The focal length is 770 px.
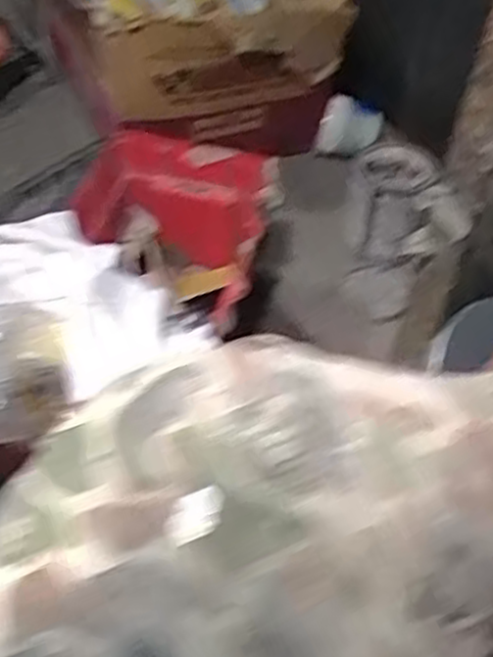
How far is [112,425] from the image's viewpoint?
0.241 meters

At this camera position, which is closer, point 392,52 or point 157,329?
point 157,329

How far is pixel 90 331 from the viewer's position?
636 millimetres

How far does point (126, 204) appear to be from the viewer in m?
0.913

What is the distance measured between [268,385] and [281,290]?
0.743 meters

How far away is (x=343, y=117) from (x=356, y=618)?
0.969 metres

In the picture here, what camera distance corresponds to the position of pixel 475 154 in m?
0.617

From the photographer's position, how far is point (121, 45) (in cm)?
90.9

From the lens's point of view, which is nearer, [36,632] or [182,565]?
[182,565]

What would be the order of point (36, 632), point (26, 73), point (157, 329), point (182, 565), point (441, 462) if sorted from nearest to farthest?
point (182, 565)
point (36, 632)
point (441, 462)
point (157, 329)
point (26, 73)

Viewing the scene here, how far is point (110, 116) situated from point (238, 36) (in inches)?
7.58

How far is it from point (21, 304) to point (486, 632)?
510 mm

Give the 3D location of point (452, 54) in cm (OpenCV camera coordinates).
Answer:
(26.1, -34.8, 94.9)

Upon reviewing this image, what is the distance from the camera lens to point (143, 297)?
0.712 meters

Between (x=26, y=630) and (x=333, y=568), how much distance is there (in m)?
0.093

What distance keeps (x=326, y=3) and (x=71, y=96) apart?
0.477 metres

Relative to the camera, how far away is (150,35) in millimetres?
905

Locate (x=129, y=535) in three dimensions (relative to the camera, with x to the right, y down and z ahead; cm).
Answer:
(-3.2, 5.7, 21.8)

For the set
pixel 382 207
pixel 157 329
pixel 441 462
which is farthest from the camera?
pixel 382 207

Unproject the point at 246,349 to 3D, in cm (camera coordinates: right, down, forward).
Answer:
(0.0, 0.7, 27.1)

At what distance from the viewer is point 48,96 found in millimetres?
1210

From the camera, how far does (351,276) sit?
1004mm

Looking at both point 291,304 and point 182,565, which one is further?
point 291,304
